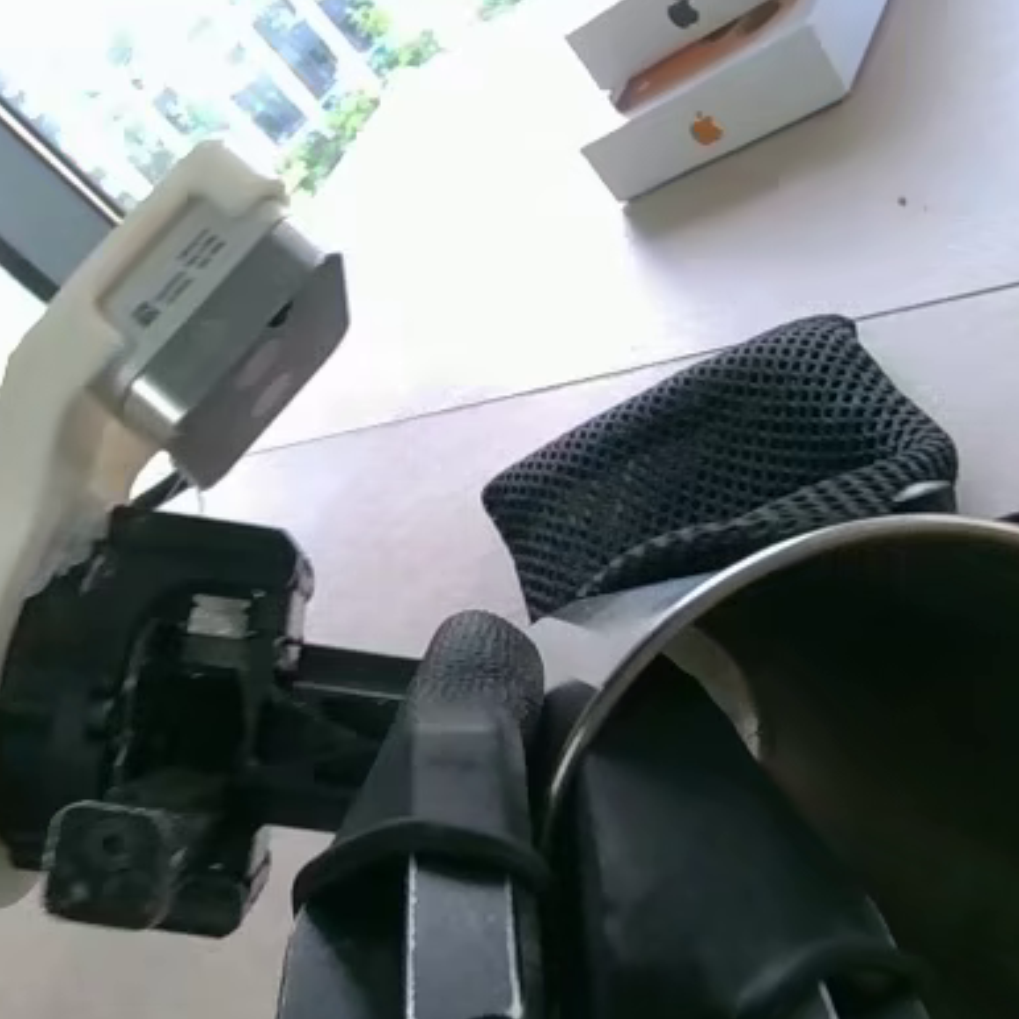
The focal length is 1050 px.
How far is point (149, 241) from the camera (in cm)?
14.3
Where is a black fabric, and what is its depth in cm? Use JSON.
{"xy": [777, 439], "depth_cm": 23.5}
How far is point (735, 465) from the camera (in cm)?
24.1
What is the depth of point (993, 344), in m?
0.218
